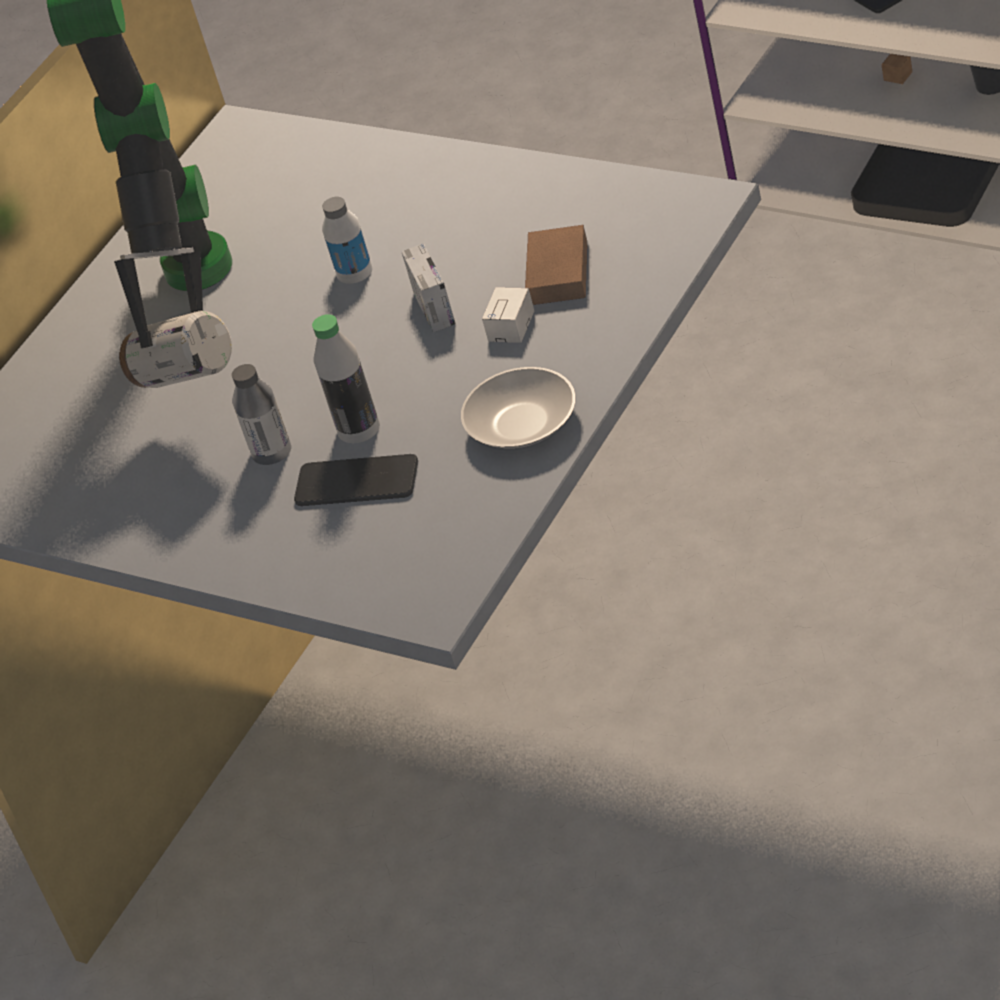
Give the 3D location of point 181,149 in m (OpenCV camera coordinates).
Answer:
(-0.444, -0.489, 4.134)

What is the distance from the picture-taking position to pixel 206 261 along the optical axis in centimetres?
387.4

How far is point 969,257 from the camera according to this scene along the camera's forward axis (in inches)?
198.02

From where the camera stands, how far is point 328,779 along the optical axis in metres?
4.468

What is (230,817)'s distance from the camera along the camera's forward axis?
14.610ft

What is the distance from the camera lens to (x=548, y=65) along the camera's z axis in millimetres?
5696

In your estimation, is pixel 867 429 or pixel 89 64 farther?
pixel 867 429

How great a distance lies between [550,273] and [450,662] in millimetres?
621

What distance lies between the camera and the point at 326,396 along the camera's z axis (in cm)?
356.7

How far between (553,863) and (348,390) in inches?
39.31

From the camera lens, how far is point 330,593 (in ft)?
11.227

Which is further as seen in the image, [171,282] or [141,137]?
[171,282]

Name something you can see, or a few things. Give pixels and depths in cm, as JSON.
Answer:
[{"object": "phone", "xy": [356, 480], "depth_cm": 354.2}]

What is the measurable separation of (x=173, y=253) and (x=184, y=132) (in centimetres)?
55.7

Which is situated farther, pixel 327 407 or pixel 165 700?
pixel 165 700

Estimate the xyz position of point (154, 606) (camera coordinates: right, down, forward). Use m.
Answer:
(-0.499, 0.154, 4.285)

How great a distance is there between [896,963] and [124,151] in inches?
59.11

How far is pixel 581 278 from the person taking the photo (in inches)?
145.58
